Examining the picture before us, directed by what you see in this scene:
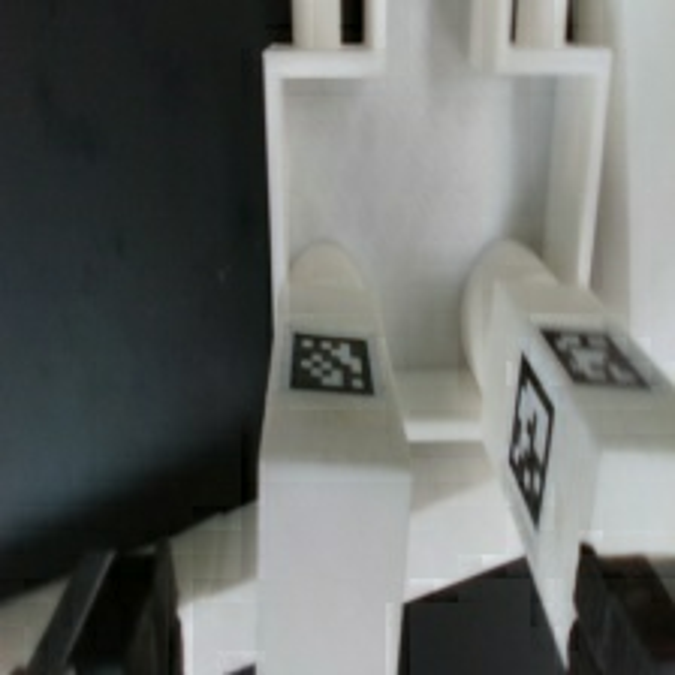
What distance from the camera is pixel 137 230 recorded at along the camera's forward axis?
0.563 ft

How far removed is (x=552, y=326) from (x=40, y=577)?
8.02 inches

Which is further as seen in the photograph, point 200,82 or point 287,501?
point 200,82

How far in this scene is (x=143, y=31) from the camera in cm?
15.9

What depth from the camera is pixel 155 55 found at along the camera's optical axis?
160 mm

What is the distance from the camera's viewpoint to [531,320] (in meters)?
0.139

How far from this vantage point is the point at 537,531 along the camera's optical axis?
0.128 meters

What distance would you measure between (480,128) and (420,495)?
77 mm

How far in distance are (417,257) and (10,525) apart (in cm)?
17.4

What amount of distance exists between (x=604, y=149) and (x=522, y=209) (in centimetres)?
3.0

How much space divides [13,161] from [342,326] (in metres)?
0.121

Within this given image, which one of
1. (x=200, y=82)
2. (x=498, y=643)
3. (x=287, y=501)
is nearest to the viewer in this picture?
(x=287, y=501)

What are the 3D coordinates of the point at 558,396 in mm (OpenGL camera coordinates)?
(54, -9, -119)

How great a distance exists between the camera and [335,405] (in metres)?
0.108

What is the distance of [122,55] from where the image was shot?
0.524ft

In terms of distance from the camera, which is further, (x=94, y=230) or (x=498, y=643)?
(x=498, y=643)

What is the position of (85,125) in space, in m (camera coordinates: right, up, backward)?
(-0.088, 0.040, -0.163)

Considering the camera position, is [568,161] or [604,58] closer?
[604,58]

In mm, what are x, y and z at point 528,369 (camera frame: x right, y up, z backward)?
(52, -6, -134)

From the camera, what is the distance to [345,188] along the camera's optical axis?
0.171 metres

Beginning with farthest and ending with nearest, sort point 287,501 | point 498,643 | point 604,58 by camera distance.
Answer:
1. point 498,643
2. point 604,58
3. point 287,501

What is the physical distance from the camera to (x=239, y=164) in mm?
169

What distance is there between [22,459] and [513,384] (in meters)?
0.183
